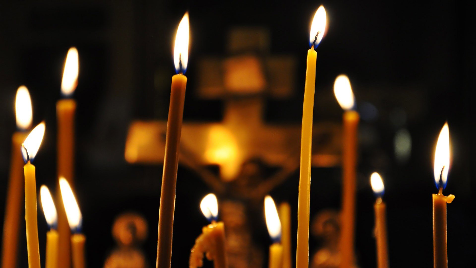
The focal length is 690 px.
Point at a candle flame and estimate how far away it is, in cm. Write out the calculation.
Position in the image: (442, 157)
Opposite edges: (440, 187), (445, 122)
Size in the image = sqrt((445 - 440)^2 + (187 - 122)^2) = 65 px
True size: about 3.0 cm
Distance from the camera = focal length * true size / size in the image = 690 * 3.0 / 65 = 31.8 cm
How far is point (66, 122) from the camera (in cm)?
40.2
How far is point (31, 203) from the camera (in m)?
0.30
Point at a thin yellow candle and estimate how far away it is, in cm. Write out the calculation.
Position in the image: (380, 221)
Opposite edges: (376, 172), (383, 267)
Size in the image = sqrt((383 - 376)^2 + (267 - 172)^2) = 95 px
True size: about 4.8 cm
Distance from the camera = focal length * true size / size in the image = 690 * 4.8 / 95 = 34.9 cm
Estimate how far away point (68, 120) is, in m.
0.40
